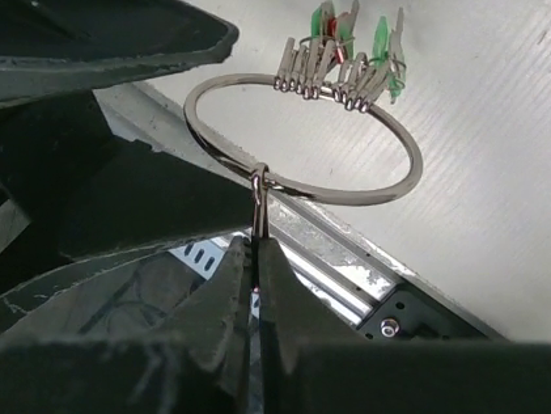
[request] Of the two, the surface at <101, 60> and the surface at <480, 60>, which is closest to the camera?
[reply] The surface at <101, 60>
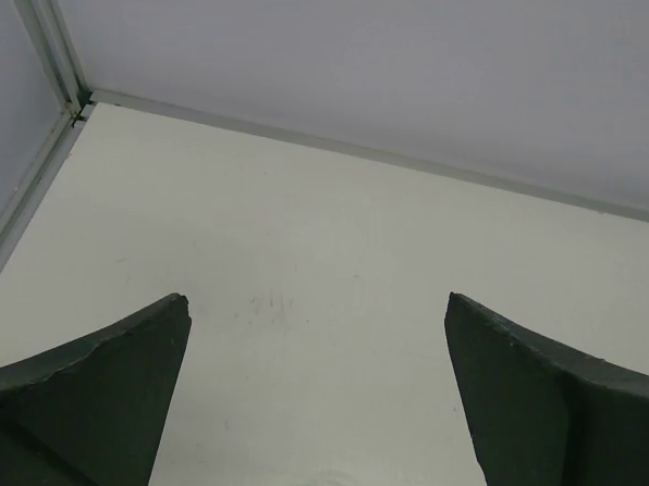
[request] Of the two, the surface at <211, 266> and the surface at <543, 258>, which is closest to the camera?
[reply] The surface at <211, 266>
